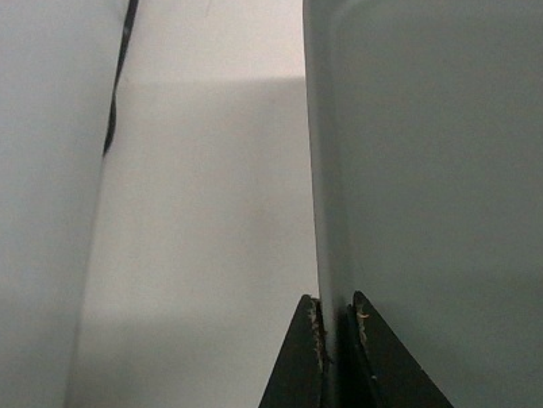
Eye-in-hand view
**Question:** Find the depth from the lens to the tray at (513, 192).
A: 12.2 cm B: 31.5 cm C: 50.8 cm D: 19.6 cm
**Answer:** A: 12.2 cm

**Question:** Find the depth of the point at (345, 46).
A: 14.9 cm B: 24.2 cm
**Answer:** A: 14.9 cm

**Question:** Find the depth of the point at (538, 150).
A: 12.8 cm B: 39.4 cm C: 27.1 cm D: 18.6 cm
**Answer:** A: 12.8 cm

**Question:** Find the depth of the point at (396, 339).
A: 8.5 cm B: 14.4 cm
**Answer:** A: 8.5 cm

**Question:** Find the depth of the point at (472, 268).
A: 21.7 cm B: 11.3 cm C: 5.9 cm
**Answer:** B: 11.3 cm

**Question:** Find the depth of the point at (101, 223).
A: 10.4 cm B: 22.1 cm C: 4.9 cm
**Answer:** B: 22.1 cm

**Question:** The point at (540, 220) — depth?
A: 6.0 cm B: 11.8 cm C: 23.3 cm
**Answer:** B: 11.8 cm

